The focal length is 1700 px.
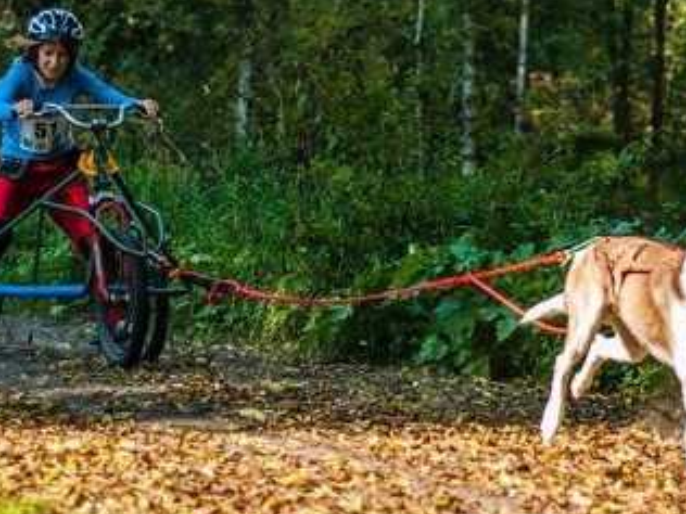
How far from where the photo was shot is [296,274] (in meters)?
12.5

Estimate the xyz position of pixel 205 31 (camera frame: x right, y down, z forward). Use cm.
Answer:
(-304, -498, 3759)

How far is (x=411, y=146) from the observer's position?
43.6 ft

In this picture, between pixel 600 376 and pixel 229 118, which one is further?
pixel 229 118

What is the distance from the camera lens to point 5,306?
14.7 metres

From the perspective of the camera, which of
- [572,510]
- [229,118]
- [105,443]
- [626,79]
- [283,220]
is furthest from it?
[626,79]

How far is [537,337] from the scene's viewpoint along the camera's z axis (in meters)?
10.7

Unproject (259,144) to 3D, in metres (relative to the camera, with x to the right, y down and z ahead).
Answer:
(-0.72, -0.97, 14.63)

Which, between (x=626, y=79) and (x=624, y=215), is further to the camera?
(x=626, y=79)

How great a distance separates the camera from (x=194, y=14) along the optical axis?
35964 mm

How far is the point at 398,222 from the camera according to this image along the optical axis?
12.4 metres

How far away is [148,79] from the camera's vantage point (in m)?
34.4

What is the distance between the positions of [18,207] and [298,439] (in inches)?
135

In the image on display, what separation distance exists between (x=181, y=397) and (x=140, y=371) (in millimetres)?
1123

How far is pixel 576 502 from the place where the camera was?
6535 mm

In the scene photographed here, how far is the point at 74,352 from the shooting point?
37.8 feet

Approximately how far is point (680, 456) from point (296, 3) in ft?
86.8

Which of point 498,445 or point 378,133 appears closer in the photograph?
point 498,445

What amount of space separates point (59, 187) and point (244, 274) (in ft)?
9.80

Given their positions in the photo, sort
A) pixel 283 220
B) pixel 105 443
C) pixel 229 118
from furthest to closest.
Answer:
pixel 229 118 → pixel 283 220 → pixel 105 443

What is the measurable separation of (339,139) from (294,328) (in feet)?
6.52

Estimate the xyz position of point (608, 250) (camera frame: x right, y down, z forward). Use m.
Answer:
(1.17, -0.03, 7.44)

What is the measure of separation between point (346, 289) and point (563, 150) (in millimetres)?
2658
